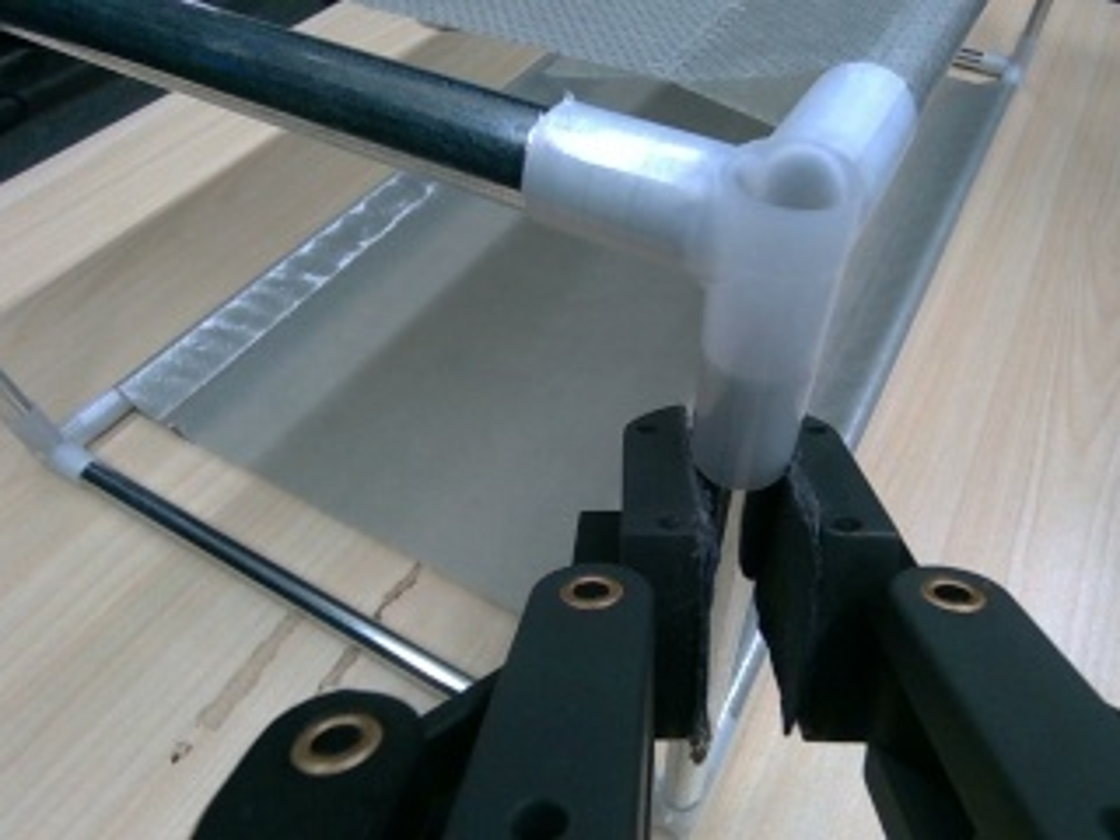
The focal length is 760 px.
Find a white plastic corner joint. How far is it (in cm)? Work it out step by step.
Location: (771, 225)
Edges: (523, 169), (837, 289)
Size in the image = √((837 − 523)² + (289 − 169)²) = 336 px
Physical size ≈ 3.2 cm
Depth = focal length × physical size ÷ size in the image = 760 × 3.2 ÷ 336 = 7.2 cm
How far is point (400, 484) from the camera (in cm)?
28.2
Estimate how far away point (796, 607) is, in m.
0.08
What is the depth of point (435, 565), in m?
0.26
